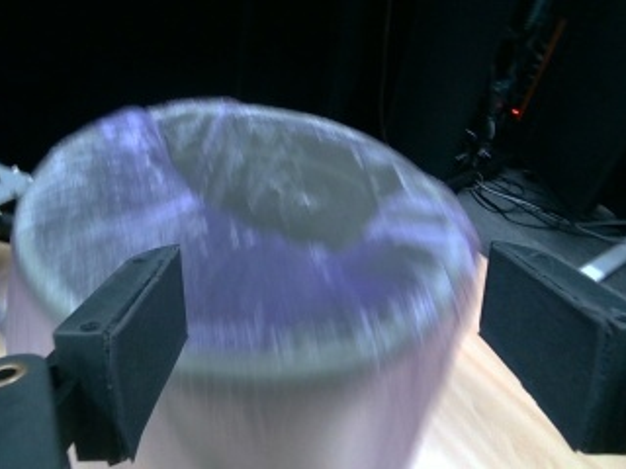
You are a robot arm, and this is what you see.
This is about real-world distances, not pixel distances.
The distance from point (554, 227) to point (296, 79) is 120 cm.
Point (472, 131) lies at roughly 182 cm from the camera.
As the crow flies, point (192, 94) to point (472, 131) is 115 cm.
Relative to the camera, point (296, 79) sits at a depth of 158 cm.
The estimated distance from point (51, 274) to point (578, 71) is 193 cm.
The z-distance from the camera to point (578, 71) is 163 cm.
